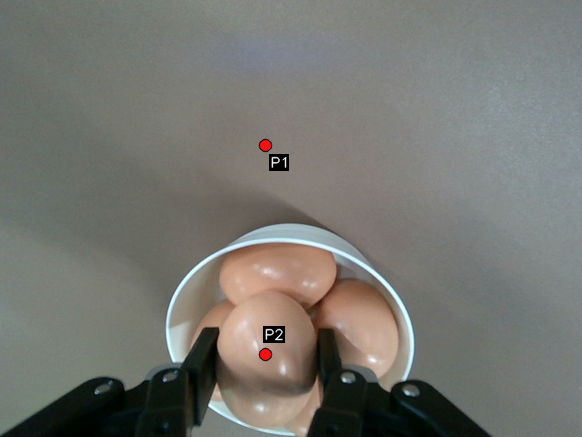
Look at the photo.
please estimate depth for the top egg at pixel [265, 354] About 5.4 in from the camera.
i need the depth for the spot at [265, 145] Roughly 7.0 in.
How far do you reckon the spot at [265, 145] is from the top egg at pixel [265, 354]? About 3.9 in, straight-line.
